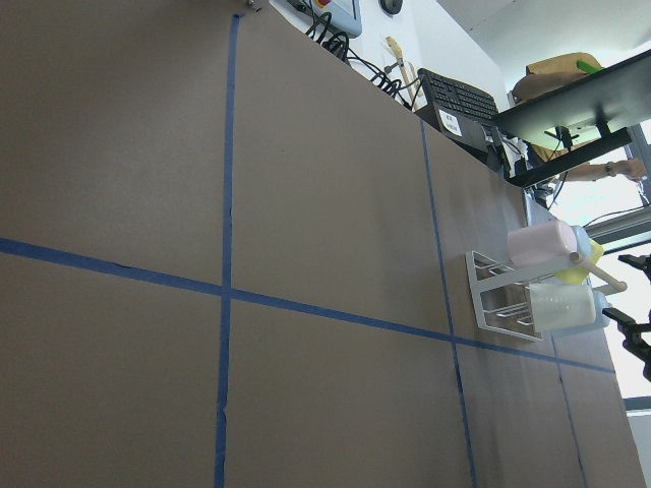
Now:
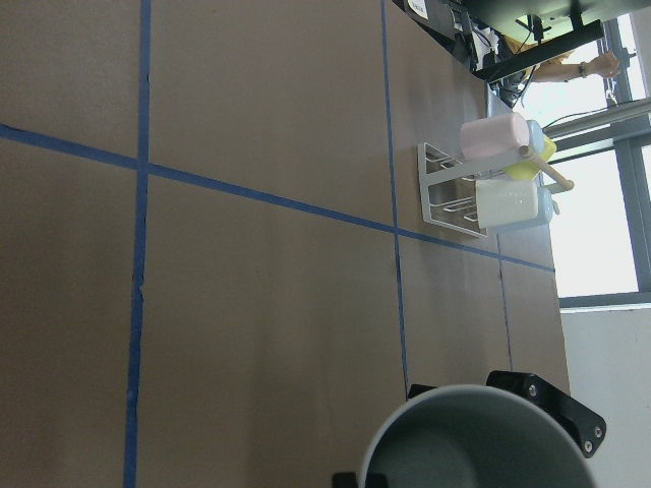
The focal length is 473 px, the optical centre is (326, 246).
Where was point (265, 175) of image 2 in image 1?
[331, 292]
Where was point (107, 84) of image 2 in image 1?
[197, 221]
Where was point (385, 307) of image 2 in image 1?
[449, 420]
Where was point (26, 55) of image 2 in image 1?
[135, 202]
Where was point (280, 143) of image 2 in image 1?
[342, 262]
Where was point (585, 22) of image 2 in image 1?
[612, 130]
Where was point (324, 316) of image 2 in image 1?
[392, 433]
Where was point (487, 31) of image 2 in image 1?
[515, 140]
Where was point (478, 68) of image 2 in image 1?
[511, 175]
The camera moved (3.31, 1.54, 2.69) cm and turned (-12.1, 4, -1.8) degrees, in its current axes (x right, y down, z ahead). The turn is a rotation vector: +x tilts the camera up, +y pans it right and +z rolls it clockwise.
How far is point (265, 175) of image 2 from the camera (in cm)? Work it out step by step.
Match in image 1: (331, 292)
Lens distortion: small
Corrected for the turn = (331, 292) rotated by (12.1, -4, 1.8) degrees = (298, 191)
Parallax in x = 298 − 265 = 33 px
Pixels from centre = 298 − 326 = -28 px
Depth = (focal length × move right − pixels from centre × move ahead) ÷ parallax = (473 × 3.31 − (-28) × 2.69) ÷ 33 = (1565.63 − (-75.32)) ÷ 33 = 1640.95 ÷ 33 = 49.7 cm
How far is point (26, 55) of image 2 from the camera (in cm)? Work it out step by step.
Match in image 1: (135, 202)
Lens distortion: small
Corrected for the turn = (135, 202) rotated by (12.1, -4, 1.8) degrees = (89, 87)
Parallax in x = 89 − 26 = 63 px
Pixels from centre = 89 − 326 = -237 px
Depth = (focal length × move right − pixels from centre × move ahead) ÷ parallax = (473 × 3.31 − (-237) × 2.69) ÷ 63 = (1565.63 − (-637.53)) ÷ 63 = 2203.16 ÷ 63 = 35.0 cm
